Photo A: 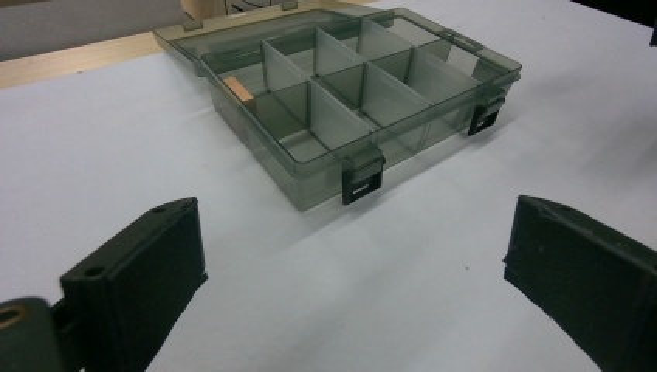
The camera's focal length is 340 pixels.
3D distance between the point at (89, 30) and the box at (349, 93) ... 83.3 inches
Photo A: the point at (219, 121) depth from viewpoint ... 9.8 inches
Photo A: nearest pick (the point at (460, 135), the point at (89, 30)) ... the point at (460, 135)
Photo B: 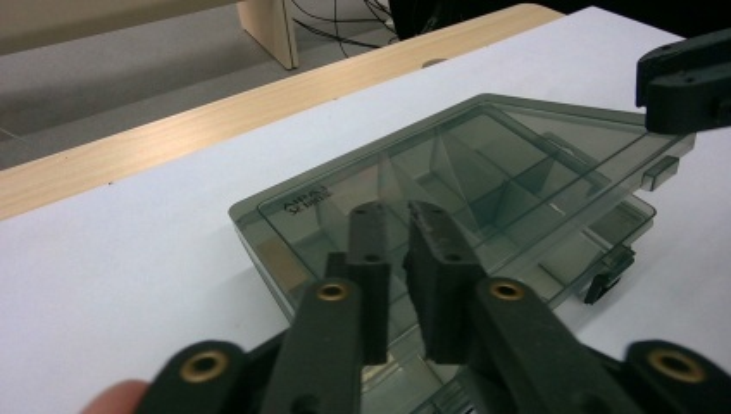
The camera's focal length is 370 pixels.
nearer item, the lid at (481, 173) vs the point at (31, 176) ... the lid at (481, 173)
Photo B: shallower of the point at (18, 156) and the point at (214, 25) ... the point at (18, 156)
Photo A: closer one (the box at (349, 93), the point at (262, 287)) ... the point at (262, 287)
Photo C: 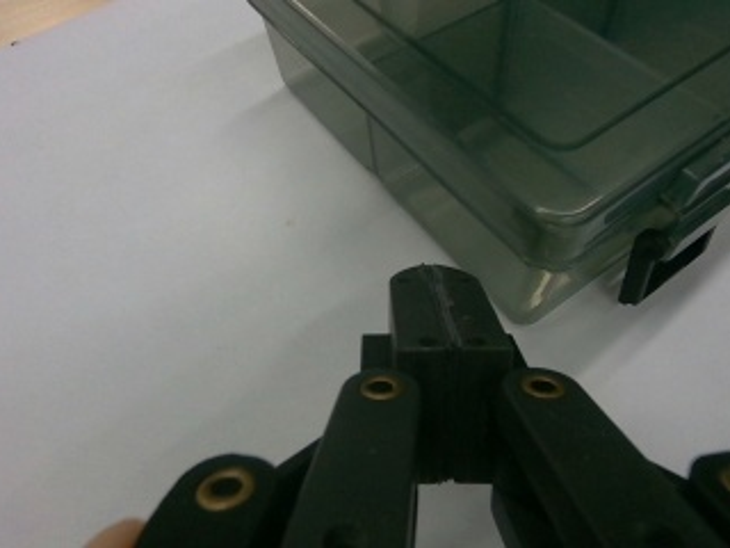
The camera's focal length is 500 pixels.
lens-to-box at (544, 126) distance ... 3.8 inches
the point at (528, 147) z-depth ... 3.7 inches
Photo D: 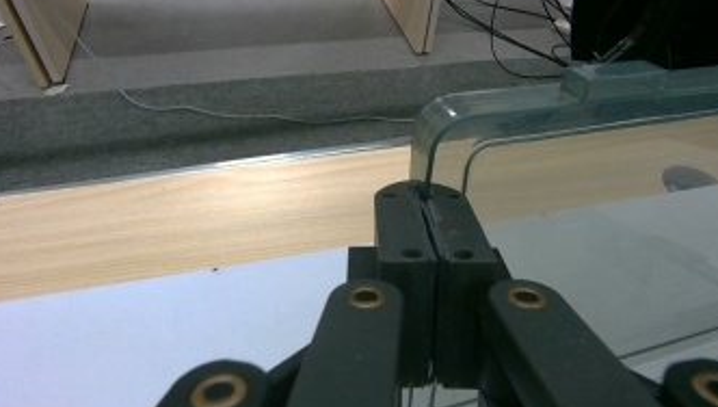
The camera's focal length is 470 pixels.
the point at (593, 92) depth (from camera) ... 4.1 inches
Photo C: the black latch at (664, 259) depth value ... 4.1 inches
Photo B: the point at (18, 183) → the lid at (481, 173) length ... 14.8 inches
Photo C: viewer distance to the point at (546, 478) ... 2.2 inches
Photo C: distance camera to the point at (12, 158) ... 6.9 inches
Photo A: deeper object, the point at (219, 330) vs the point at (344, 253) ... the point at (344, 253)
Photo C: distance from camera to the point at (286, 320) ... 5.1 inches
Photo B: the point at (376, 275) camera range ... 3.0 inches
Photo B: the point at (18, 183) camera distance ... 12.4 inches
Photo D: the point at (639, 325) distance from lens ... 8.0 inches
